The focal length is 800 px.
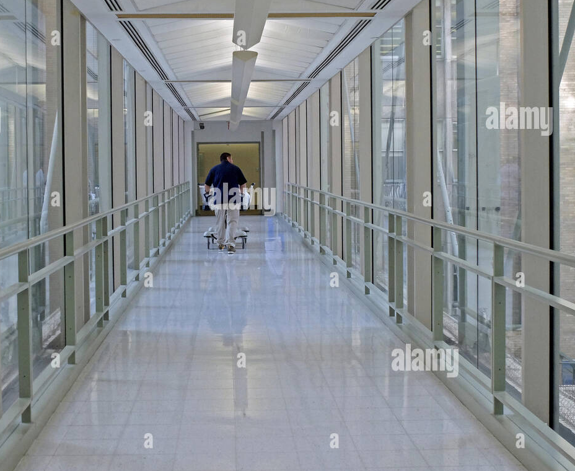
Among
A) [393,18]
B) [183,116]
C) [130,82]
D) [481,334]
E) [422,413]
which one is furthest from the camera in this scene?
[183,116]

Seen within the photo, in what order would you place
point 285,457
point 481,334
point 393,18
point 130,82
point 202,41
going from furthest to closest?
point 130,82 → point 202,41 → point 393,18 → point 481,334 → point 285,457

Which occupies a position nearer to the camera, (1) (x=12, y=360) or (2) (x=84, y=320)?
(1) (x=12, y=360)

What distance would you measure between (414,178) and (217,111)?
39.6 feet

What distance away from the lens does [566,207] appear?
3652 mm

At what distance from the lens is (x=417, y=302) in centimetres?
603

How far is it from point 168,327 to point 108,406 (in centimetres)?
203

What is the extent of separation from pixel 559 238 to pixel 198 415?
186cm

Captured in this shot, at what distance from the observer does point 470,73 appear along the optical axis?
530 centimetres

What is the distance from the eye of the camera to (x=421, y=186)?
19.5ft

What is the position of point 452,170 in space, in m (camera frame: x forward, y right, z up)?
(5.63, 1.15, 0.45)

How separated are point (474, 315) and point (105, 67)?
13.9ft

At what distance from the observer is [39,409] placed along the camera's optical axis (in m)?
3.61

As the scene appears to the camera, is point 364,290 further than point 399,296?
Yes

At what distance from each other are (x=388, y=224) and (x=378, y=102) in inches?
90.2

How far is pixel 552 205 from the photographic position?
366 centimetres

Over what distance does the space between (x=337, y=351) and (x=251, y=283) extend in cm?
313

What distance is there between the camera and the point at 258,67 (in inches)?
396

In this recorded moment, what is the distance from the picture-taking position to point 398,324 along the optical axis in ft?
19.2

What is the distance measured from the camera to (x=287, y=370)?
4690 mm

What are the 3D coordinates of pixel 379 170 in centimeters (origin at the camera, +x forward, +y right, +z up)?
(813, 93, 66)

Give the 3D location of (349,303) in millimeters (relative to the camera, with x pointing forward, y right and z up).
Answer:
(6984, 534, -595)

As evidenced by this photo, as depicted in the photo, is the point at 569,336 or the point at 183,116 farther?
the point at 183,116
